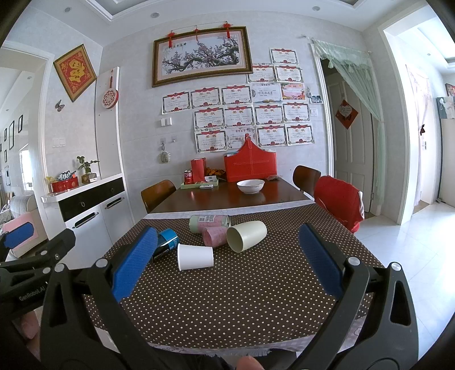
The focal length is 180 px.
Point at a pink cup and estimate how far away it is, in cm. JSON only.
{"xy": [213, 236], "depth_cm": 48.2}
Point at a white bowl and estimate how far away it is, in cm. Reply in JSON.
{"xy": [250, 186], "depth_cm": 99.9}
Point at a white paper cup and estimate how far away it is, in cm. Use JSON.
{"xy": [190, 256], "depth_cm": 38.4}
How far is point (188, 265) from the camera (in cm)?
37.9
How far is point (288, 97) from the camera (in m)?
1.463
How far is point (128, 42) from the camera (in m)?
1.343
